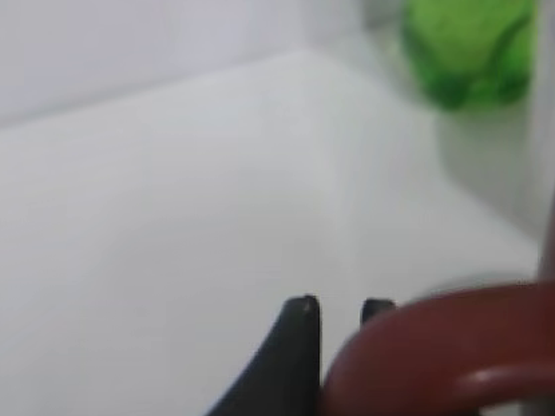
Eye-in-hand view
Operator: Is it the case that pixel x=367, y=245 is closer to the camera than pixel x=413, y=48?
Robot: yes
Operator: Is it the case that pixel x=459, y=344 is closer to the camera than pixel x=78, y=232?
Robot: yes
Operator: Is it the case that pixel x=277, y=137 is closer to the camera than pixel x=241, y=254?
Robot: no
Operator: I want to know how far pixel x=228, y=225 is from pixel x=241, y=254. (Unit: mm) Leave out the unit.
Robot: 17
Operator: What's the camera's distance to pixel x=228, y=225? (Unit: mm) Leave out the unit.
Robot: 256
